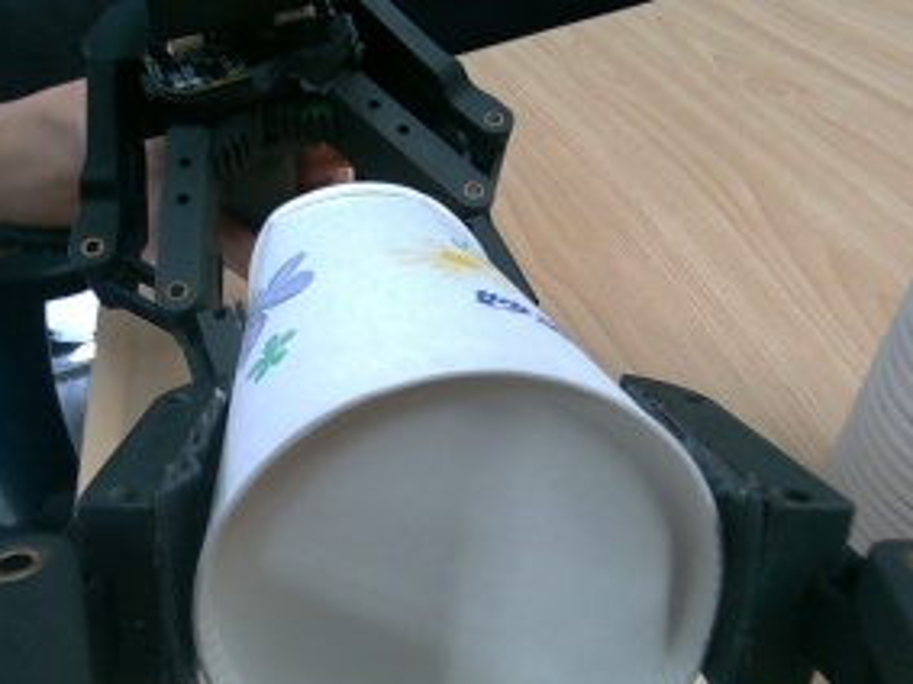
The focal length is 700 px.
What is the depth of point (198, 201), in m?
0.159
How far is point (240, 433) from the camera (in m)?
0.074
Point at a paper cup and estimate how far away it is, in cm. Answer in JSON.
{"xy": [462, 559], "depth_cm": 7.2}
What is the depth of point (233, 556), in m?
0.070
